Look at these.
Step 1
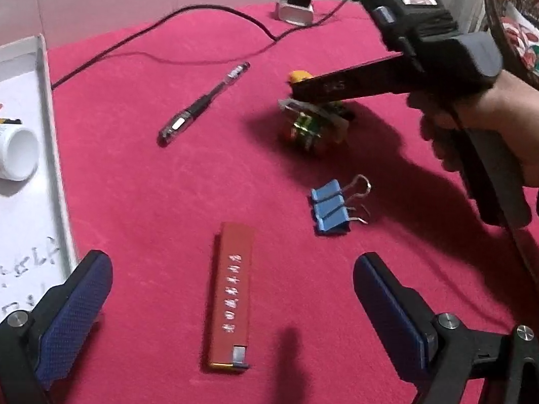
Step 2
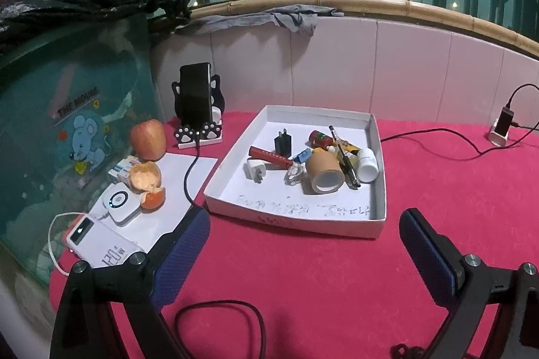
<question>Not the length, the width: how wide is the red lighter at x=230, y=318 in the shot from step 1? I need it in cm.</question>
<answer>1.8 cm</answer>
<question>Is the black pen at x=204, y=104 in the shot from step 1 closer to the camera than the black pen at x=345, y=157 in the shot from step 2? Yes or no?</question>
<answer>yes</answer>
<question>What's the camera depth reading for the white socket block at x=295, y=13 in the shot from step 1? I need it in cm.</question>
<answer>43.5 cm</answer>
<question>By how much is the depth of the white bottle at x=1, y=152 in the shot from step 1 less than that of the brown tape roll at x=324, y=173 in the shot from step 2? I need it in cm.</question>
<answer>19.1 cm</answer>
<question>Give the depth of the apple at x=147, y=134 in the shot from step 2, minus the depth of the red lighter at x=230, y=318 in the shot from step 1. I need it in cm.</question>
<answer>26.2 cm</answer>
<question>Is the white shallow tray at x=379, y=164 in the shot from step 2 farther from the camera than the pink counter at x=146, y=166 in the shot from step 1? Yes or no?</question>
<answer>yes</answer>
